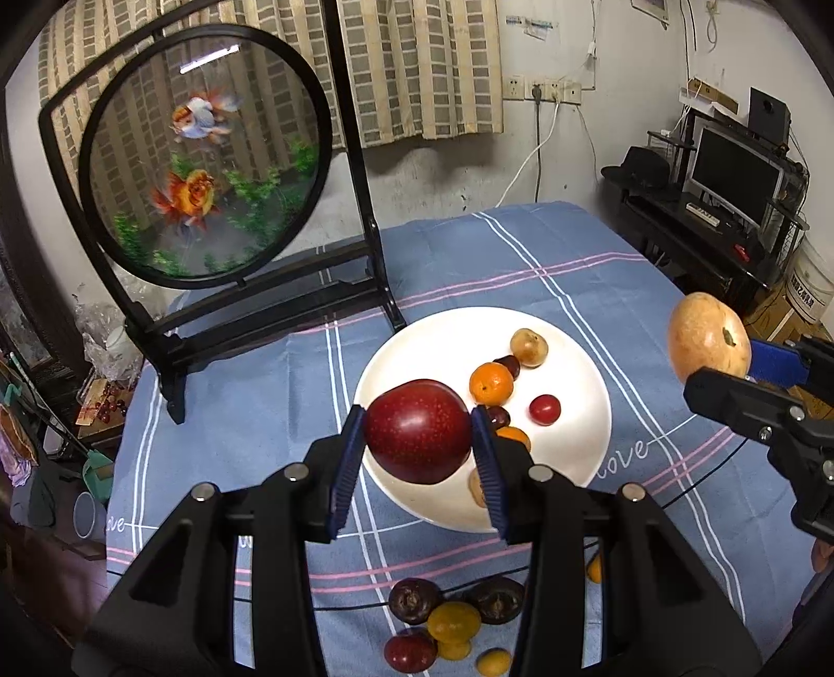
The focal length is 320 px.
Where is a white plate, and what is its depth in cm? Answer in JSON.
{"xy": [444, 346], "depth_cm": 37.2}
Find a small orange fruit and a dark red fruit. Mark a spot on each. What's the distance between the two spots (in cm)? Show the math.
Small orange fruit: pixel (490, 381), depth ≈ 30.0 cm
Dark red fruit: pixel (418, 431), depth ≈ 10.1 cm
Difference in the image plane ≈ 7.3 cm
Depth difference = 30.0 - 10.1 = 19.9 cm
Straight-line distance = √(difference in the image plane² + depth difference²) = √(7.3² + 19.9²) = 21.2 cm
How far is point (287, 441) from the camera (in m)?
0.314
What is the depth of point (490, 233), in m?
0.525
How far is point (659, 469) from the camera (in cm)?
23.5
